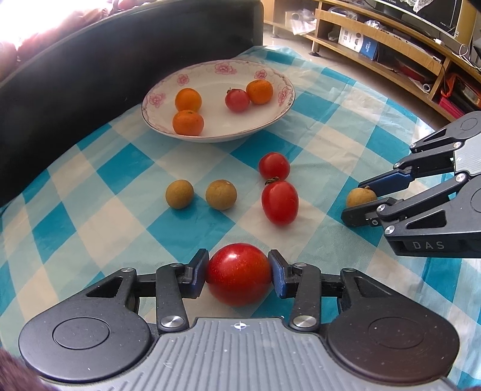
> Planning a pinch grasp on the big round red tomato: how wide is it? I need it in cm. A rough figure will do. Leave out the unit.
4
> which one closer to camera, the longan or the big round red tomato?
big round red tomato
